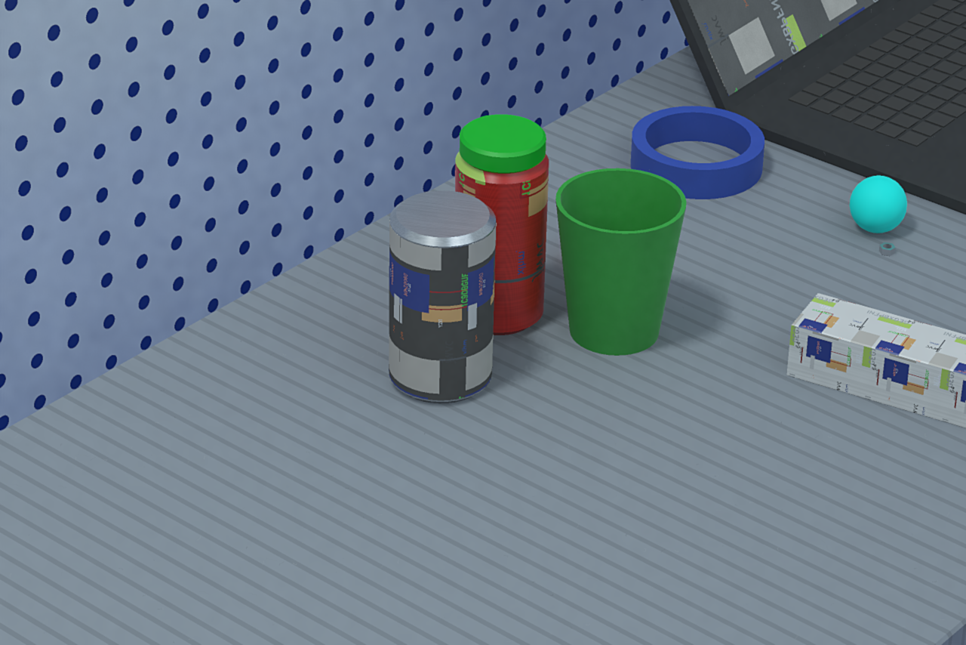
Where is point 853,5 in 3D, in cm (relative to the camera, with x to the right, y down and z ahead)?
(28.9, -24.7, 230.4)

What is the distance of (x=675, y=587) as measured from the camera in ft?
5.62

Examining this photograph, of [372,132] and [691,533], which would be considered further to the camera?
[372,132]

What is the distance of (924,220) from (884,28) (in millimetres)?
276

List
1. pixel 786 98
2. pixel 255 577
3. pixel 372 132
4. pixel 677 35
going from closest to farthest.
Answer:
1. pixel 255 577
2. pixel 786 98
3. pixel 372 132
4. pixel 677 35

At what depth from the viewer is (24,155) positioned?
2050 mm

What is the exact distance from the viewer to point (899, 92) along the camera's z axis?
7.255ft

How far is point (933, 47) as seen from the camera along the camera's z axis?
7.463 feet

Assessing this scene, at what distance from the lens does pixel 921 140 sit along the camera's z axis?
214.9 centimetres

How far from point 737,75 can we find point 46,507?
68.8cm

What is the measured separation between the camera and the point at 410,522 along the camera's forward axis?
1.76 meters

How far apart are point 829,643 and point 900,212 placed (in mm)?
459

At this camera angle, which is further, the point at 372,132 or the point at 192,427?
the point at 372,132

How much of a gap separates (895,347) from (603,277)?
190mm

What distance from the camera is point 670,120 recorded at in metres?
2.15

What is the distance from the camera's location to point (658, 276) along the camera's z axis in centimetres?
189.1

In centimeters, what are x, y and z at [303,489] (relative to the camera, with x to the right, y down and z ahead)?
(-10.9, 10.1, 178.8)
